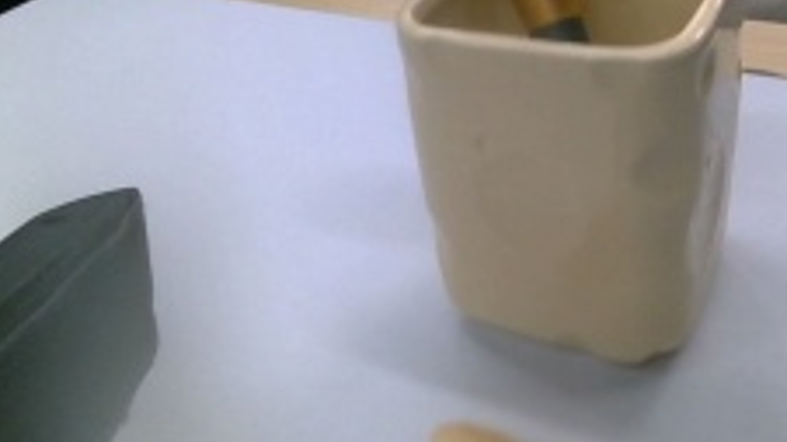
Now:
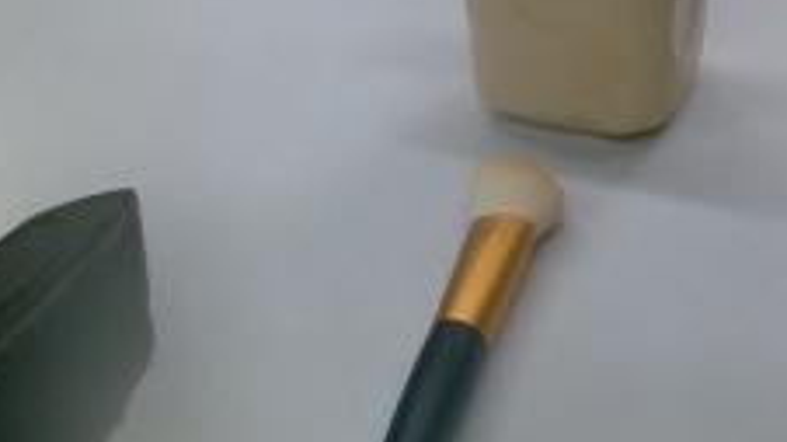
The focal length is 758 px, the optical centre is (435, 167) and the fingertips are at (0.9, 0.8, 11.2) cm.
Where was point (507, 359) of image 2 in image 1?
out of view
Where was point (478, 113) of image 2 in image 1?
[450, 315]
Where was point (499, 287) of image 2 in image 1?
out of view
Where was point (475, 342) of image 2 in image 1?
out of view
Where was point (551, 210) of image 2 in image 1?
out of view
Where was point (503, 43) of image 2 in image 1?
[473, 252]
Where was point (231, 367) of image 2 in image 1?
out of view
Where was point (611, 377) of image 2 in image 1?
out of view
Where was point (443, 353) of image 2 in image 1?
out of view
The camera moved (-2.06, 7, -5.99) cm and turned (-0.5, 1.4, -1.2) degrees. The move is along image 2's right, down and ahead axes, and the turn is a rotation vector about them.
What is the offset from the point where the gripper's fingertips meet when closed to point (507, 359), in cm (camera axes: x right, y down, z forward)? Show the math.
In image 1: out of view, so can't triangulate
Estimated depth ~ 21.3 cm
Right of the camera = (x - centre x) * depth / focal length = (507 - 435) * 21.3 / 758 = 2.0 cm
Down from the camera = (y - centre y) * depth / focal length = (359 - 167) * 21.3 / 758 = 5.4 cm
From the fingertips = (right, down, depth) - fingertips = (2.0, 5.4, 21.3) - (0.9, 0.8, 11.2) = (1.1, 4.6, 10.1) cm
Between the fingers? no
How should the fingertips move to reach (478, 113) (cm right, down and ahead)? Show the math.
In image 1: (450, 315)
Lens distortion: small
Corrected for the turn = (450, 315) rotated by (0.5, -1.4, 1.2) degrees = (428, 308)
Parallax in y = 308 - 113 = 195 px
Pixels from centre = 308 - 167 = 141 px
Depth = (focal length * move down - pixels from centre * move ahead) / parallax = (758 * 7 - 141 * (-5.99)) / 195 = (5306 - (-844.59)) / 195 = 6150.59 / 195 = 31.5 cm
Right of the camera = (x - centre x) * depth / focal length = (478 - 435) * 31.5 / 758 = 1.8 cm
Down from the camera = (y - centre y) * depth / focal length = (113 - 167) * 31.5 / 758 = -2.2 cm
From the fingertips = (right, down, depth) - fingertips = (1.8, -2.2, 31.5) - (0.9, 0.8, 11.2) = (0.9, -3.0, 20.3) cm
Between the fingers? no
